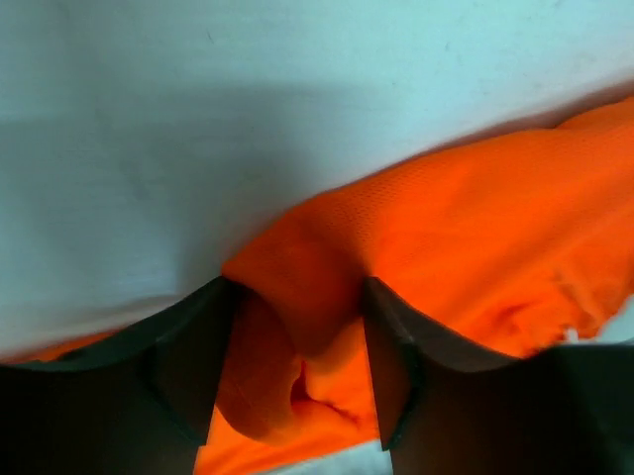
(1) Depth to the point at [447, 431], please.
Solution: Approx. 61 millimeters
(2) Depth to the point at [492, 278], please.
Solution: Approx. 182 millimeters
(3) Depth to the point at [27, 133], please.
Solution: Approx. 85 millimeters
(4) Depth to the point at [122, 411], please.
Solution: Approx. 66 millimeters
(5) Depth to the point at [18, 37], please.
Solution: Approx. 72 millimeters
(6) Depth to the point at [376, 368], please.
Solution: Approx. 117 millimeters
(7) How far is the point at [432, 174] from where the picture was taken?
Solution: Approx. 130 millimeters
